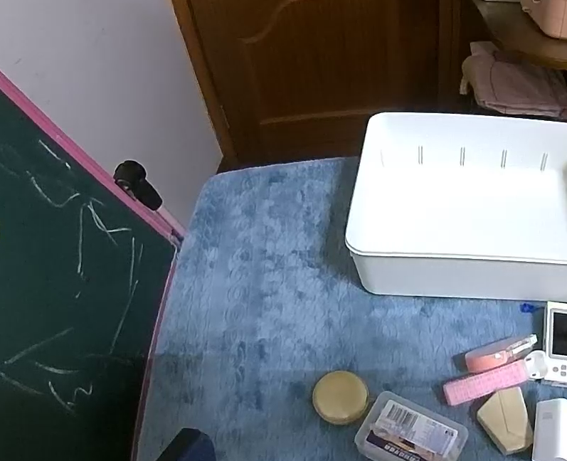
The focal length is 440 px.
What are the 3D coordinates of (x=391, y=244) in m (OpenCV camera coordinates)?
(0.124, 0.015, 0.493)

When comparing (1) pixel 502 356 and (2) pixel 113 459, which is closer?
(1) pixel 502 356

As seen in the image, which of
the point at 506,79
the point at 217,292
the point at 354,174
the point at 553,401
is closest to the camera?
the point at 553,401

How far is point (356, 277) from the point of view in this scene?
47.1cm

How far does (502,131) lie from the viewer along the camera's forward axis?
49.5 centimetres

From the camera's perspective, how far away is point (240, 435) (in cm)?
38.2

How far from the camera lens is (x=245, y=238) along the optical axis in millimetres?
553

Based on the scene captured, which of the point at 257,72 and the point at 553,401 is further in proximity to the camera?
the point at 257,72

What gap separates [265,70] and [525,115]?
0.829 meters

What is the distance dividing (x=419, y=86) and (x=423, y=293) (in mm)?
1109

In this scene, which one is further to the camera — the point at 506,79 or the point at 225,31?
the point at 225,31

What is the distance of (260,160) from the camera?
1.678 metres

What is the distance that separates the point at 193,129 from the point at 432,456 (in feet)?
4.317

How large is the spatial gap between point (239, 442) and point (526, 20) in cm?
100.1

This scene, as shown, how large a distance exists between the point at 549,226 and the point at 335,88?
3.529 feet

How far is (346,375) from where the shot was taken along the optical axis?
38.3cm

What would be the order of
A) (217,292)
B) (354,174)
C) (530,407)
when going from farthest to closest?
(354,174) > (217,292) > (530,407)

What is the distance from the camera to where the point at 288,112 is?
4.959 feet

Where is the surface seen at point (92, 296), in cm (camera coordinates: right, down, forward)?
(-27.4, 7.9, 57.2)

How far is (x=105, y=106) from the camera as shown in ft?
3.169

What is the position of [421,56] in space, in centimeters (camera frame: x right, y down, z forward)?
(40.2, -56.8, 127.0)

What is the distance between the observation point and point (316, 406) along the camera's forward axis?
37.0 cm

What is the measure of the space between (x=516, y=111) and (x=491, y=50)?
276mm
